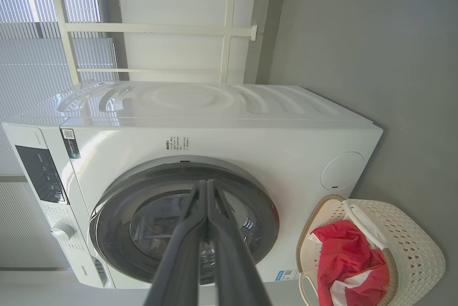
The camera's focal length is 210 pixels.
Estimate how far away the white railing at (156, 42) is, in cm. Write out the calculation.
Actual size ≈ 70.9 cm
Opposite edges: (62, 42), (230, 42)
Size in the image = 230 - 62 = 168 px
Depth = focal length * actual size / size in the image = 210 * 70.9 / 168 = 88.6 cm
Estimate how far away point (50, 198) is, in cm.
46.7
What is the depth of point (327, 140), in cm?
41.4
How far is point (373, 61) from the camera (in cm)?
46.1
